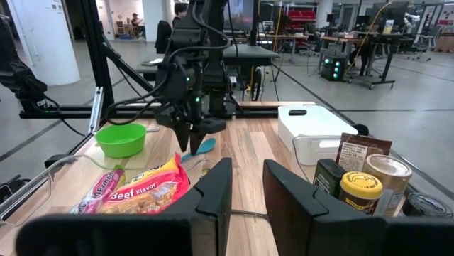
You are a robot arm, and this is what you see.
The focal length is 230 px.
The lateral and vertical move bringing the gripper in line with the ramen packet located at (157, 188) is 9.5 centimetres to the left and 10.8 centimetres down.
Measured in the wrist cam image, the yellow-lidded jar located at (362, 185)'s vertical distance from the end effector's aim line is 11.9 centimetres down.
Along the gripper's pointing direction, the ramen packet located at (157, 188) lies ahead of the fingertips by 13.9 centimetres.
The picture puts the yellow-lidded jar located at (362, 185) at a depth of 30.1 centimetres.
